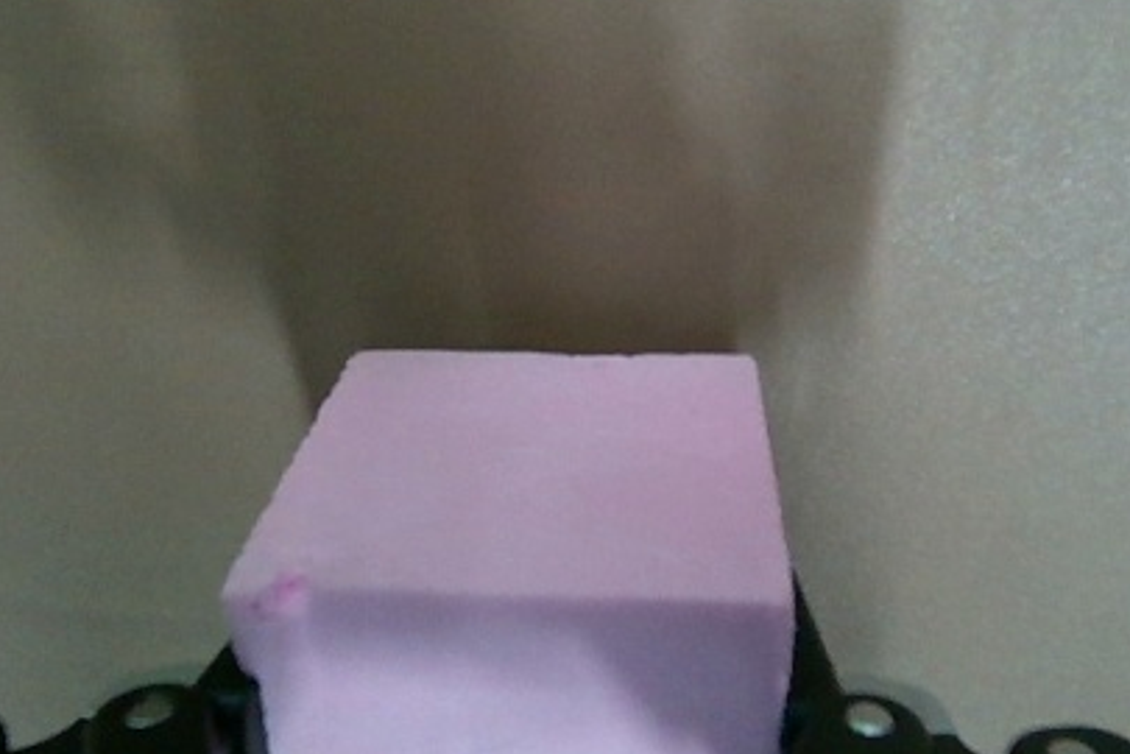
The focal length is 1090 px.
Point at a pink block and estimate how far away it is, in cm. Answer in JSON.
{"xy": [506, 590], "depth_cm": 11.5}
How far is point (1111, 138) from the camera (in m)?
0.16
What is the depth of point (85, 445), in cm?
20.1
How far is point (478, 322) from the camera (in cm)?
18.0
